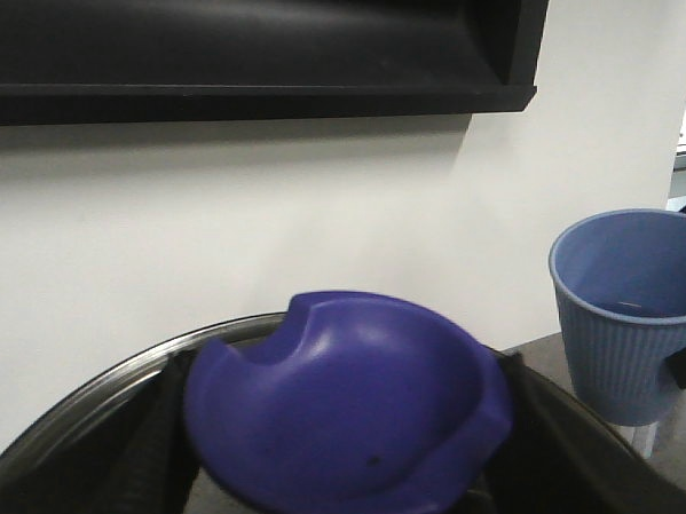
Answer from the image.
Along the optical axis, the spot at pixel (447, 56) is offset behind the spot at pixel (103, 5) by 5.6 inches.
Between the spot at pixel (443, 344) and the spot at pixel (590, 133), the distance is 24.3 inches.
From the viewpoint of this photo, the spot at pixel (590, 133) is 25.6 inches away.
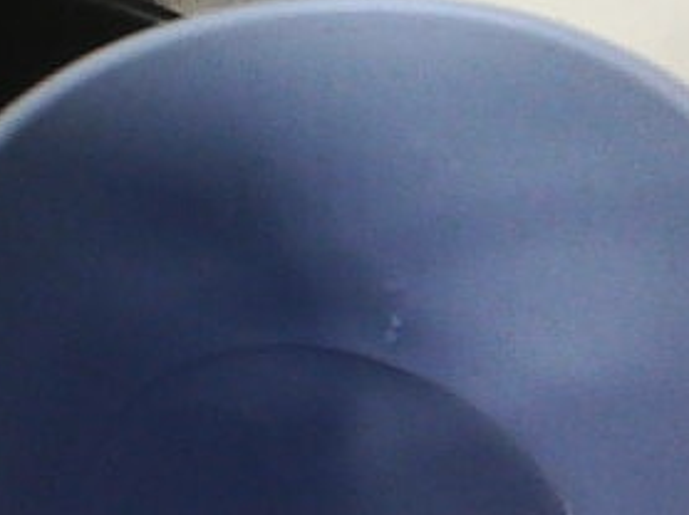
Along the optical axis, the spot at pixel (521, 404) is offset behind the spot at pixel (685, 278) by 1.3 inches.
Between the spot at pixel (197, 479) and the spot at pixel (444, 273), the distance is 1.7 inches.
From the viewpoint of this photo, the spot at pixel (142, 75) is 5.3 inches away.
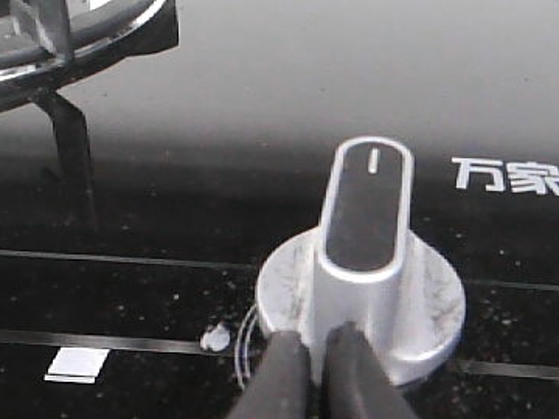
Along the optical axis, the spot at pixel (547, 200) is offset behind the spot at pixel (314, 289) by 3.1 inches.
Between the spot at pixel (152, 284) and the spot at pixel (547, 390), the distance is 3.7 inches.
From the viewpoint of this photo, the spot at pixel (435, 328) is 6.0 inches away.
